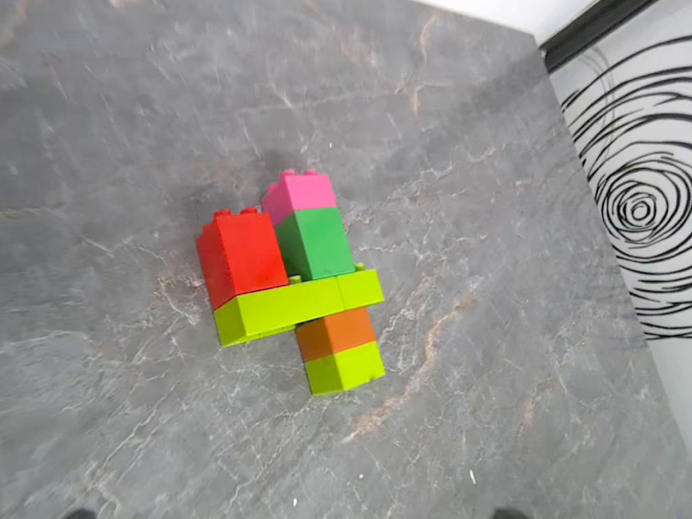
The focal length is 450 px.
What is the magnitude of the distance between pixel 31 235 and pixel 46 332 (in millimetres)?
43

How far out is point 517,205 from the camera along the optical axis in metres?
0.46

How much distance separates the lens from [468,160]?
430mm

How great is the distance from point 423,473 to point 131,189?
0.24m

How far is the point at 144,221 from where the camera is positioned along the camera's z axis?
0.23m

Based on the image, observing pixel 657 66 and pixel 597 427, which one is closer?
pixel 597 427

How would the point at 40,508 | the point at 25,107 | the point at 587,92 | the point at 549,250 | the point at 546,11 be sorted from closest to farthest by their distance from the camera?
the point at 40,508, the point at 25,107, the point at 549,250, the point at 546,11, the point at 587,92

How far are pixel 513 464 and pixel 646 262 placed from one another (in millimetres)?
374

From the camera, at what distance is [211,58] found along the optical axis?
287 mm

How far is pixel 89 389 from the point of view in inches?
7.44

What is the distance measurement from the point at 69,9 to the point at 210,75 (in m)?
0.08

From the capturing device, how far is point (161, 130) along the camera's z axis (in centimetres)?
25.1

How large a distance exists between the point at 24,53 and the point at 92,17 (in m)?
0.05

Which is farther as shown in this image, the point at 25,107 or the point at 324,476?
the point at 324,476

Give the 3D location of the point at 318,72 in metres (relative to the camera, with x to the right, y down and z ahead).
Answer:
(-0.023, -0.130, 0.345)

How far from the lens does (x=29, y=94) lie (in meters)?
0.21

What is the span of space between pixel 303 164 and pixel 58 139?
14.9 centimetres

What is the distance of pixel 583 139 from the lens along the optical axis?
636mm

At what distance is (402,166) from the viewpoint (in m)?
0.37

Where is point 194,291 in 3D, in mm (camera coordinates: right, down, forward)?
(-83, 17, 235)

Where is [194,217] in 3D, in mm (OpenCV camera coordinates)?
(-87, -22, 248)

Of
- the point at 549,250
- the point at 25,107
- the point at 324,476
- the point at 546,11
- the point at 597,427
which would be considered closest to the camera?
the point at 25,107

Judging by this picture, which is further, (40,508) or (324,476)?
(324,476)
